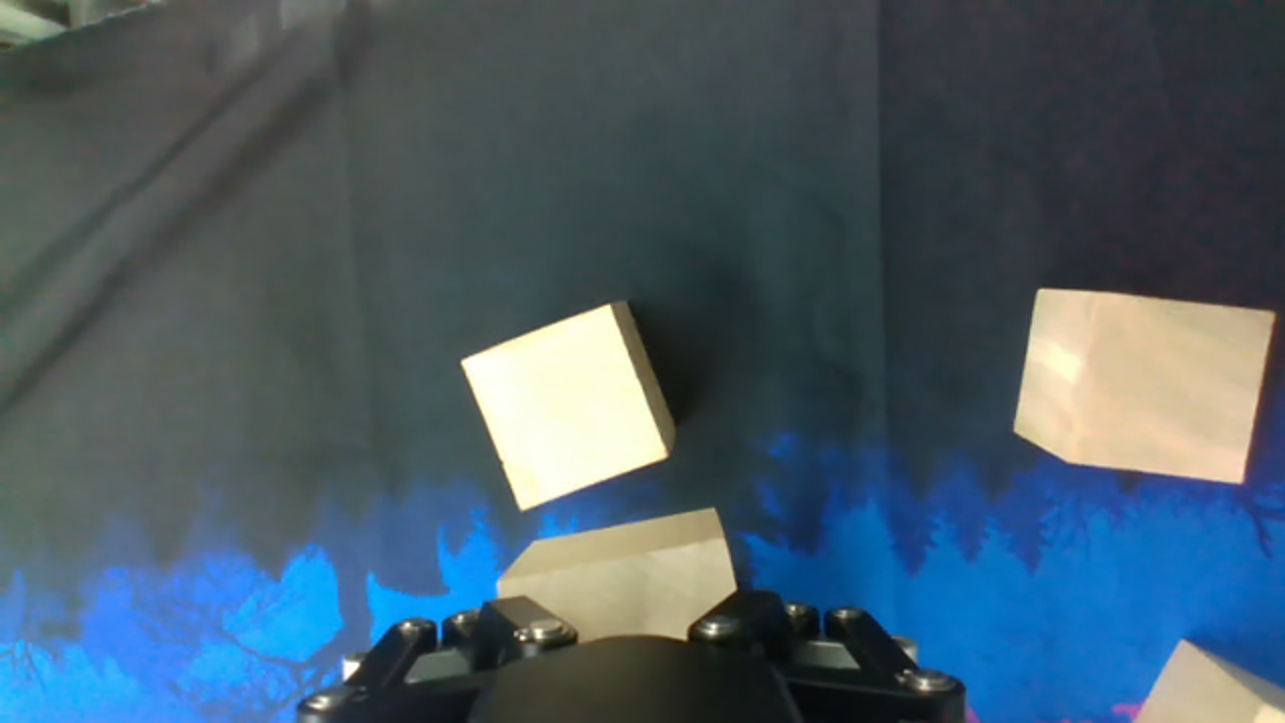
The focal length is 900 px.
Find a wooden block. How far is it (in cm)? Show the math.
Position in the image: (565, 384)
Edge pixels: (542, 328), (601, 481)
Size in pixels = sqrt((601 - 542)^2 + (481 - 328)^2) = 164 px
Physical size ≈ 5.9 cm
Depth = focal length * physical size / size in pixels = 900 * 5.9 / 164 = 32.4 cm
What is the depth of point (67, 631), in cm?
40.8
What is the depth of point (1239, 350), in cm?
30.2
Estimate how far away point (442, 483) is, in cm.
38.9
